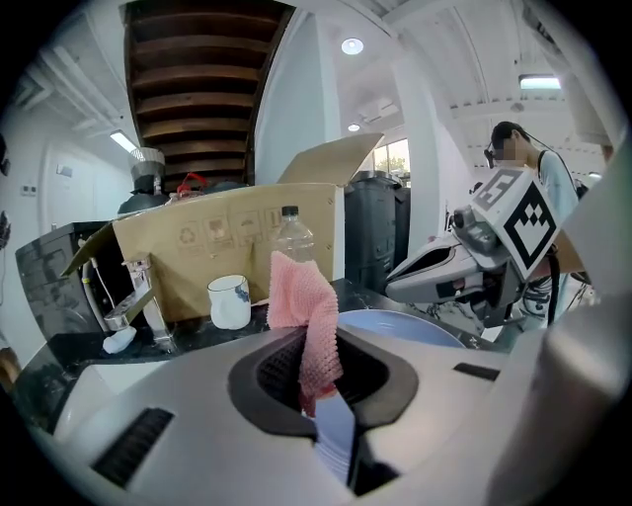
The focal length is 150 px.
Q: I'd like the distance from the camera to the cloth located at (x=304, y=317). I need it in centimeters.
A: Its depth is about 9.7 centimeters.
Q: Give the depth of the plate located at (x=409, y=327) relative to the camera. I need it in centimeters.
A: Roughly 21.9 centimeters.
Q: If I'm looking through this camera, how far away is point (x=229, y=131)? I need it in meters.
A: Maybe 1.246 meters.
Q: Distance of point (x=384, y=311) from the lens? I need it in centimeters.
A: Roughly 24.7 centimeters from the viewpoint.
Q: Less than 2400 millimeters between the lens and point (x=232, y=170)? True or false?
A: true
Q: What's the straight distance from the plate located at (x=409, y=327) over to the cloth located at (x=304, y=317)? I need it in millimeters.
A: roughly 224 millimeters
